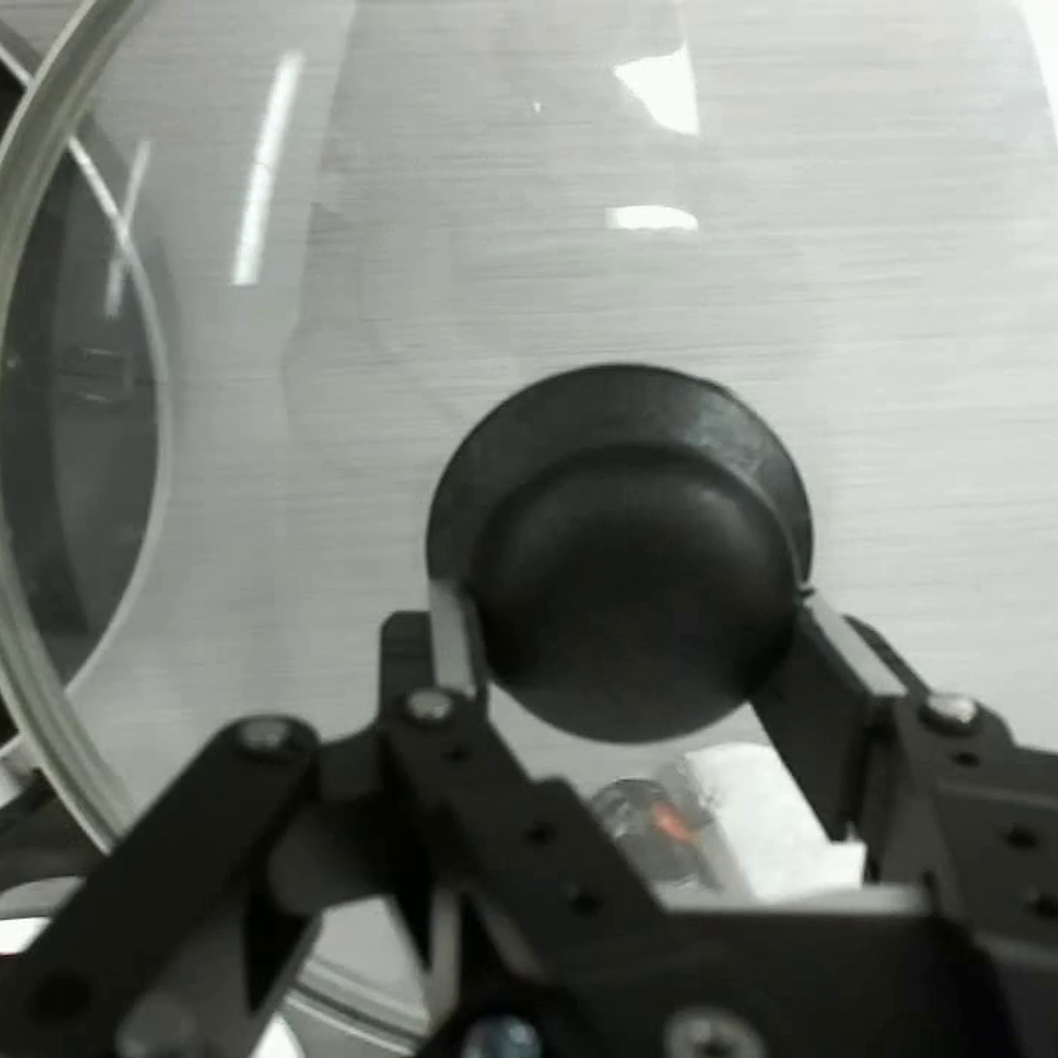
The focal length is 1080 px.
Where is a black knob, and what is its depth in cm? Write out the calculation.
Position in the image: (622, 531)
Endpoints: (529, 388), (731, 710)
Size in pixels = √((731 - 529)² + (710 - 388)²) = 380 px
True size ≈ 5.6 cm
Distance from the camera = focal length · true size / size in pixels = 1080 · 5.6 / 380 = 15.9 cm
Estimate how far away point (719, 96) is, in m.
0.368
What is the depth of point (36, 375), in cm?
21.0
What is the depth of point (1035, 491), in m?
0.436
